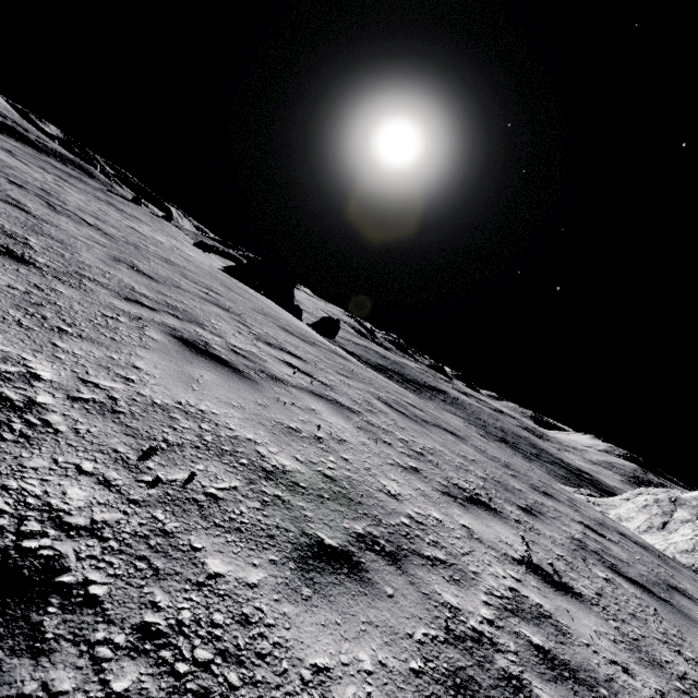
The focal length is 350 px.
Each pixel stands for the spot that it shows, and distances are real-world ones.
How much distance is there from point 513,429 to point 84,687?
251ft

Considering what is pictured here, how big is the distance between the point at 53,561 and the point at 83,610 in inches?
7.9

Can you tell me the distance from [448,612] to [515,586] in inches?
38.5

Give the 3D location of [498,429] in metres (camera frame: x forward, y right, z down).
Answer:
(62.28, 26.76, 14.31)

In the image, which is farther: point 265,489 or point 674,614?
point 674,614

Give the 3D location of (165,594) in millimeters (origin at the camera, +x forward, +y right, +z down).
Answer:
(1173, -618, 826)

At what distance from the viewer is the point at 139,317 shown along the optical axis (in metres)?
3.84

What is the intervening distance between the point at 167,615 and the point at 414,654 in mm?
1017

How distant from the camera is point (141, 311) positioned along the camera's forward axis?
4207mm

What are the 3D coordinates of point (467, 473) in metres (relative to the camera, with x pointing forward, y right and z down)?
(5.02, 1.70, 1.80)

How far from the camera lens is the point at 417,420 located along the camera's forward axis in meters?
7.07

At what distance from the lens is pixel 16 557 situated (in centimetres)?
105

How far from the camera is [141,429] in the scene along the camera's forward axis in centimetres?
198

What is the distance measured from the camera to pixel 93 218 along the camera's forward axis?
1151 cm

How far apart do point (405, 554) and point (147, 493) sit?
1.50 metres

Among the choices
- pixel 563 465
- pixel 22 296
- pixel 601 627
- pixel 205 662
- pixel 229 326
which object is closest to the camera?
pixel 205 662

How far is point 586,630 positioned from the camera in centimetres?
240

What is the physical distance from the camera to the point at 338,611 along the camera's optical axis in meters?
1.47

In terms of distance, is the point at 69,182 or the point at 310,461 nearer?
the point at 310,461

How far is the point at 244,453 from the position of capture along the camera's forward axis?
2.31m

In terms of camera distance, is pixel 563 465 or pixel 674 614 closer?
pixel 674 614

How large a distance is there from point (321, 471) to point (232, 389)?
1.23m

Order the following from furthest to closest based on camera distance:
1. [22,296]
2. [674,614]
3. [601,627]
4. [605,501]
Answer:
1. [605,501]
2. [674,614]
3. [22,296]
4. [601,627]
